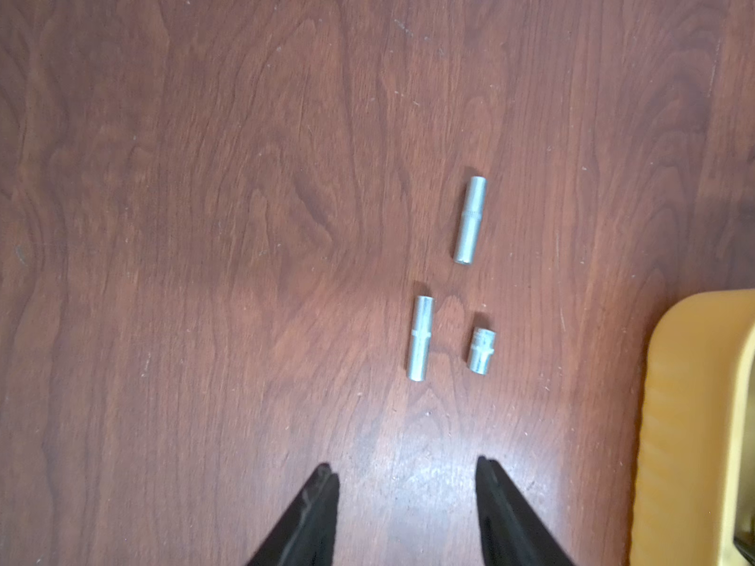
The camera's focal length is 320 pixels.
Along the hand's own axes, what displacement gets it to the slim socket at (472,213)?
right 1.4 in, then up 1.5 in, then forward 4.8 in

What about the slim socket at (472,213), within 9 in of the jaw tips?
yes

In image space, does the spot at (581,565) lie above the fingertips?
no

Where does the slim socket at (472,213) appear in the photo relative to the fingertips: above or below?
above

